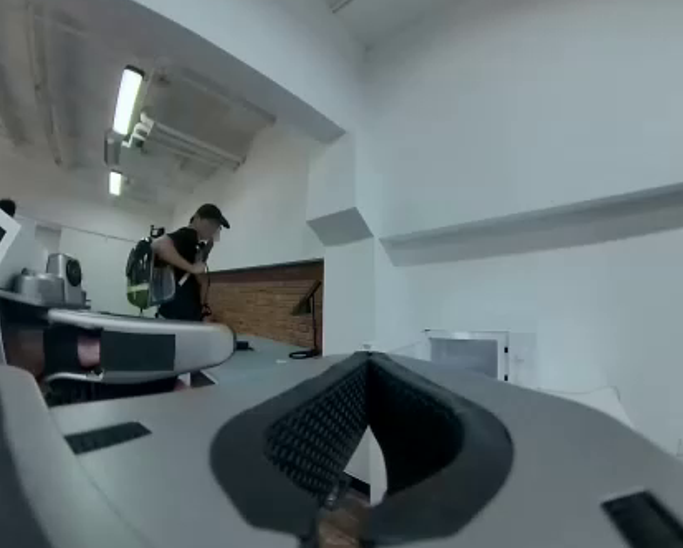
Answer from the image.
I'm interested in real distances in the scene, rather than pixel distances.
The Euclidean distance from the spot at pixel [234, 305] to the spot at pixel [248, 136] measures 82 inches.
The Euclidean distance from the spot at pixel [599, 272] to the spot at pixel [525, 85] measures 38 inches.
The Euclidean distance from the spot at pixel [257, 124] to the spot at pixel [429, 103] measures 89 inches.
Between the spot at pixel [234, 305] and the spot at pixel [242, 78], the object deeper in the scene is the spot at pixel [234, 305].
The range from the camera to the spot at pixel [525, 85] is 31 inches.
